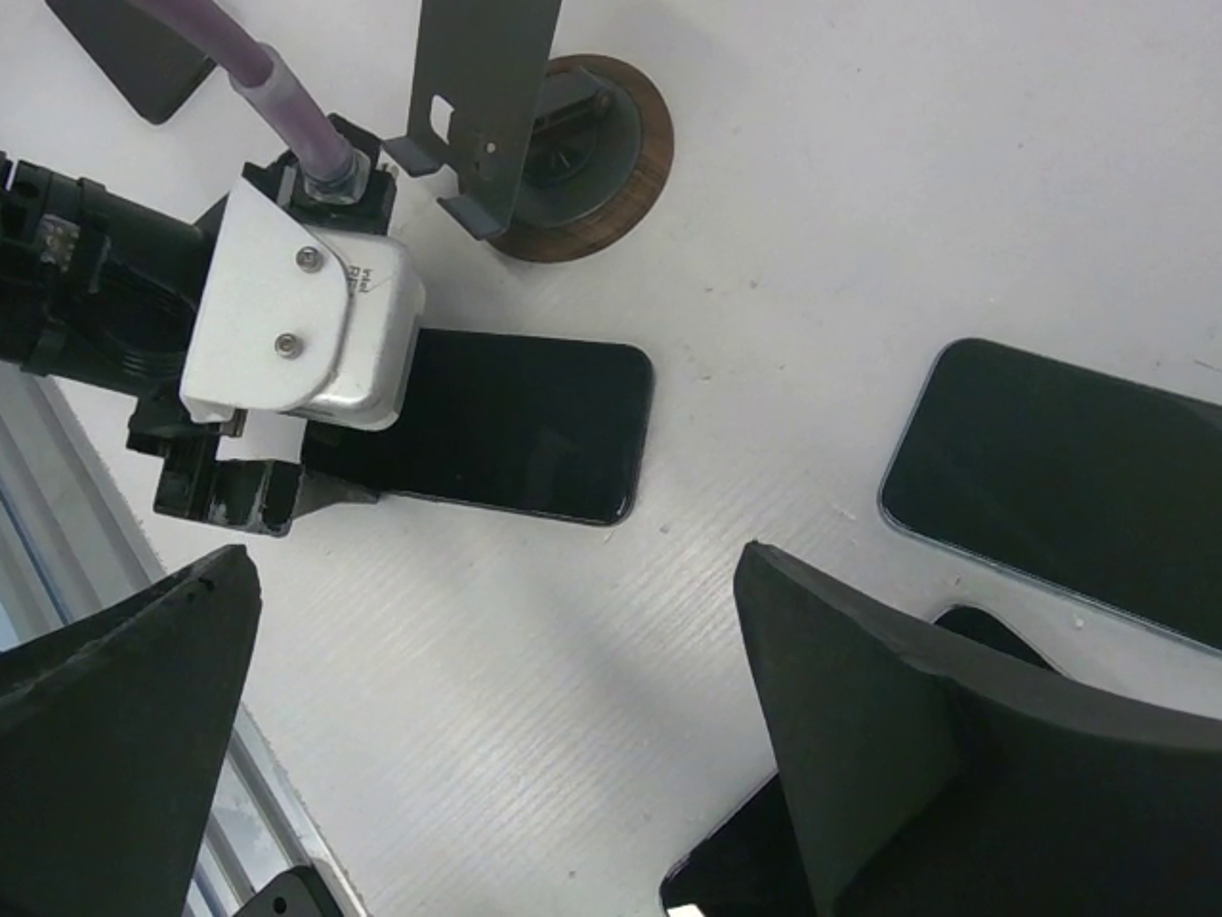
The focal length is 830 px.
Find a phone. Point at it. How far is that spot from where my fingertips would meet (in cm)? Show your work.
Where the fingertips would meet: at (498, 565), depth: about 14.9 cm
Phone: at (1119, 488), depth: about 25.2 cm
Forward = object depth - fingertip depth = 25.2 - 14.9 = 10.3 cm
Right of the fingertips: about 19.1 cm
Down from the fingertips: about -1.1 cm
Total distance = sqrt(forward^2 + right^2 + down^2) = sqrt(10.3^2 + 19.1^2 + (-1.1)^2) = 21.7 cm
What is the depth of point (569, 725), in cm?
30.5
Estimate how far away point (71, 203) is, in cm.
22.3
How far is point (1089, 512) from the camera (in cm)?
25.3
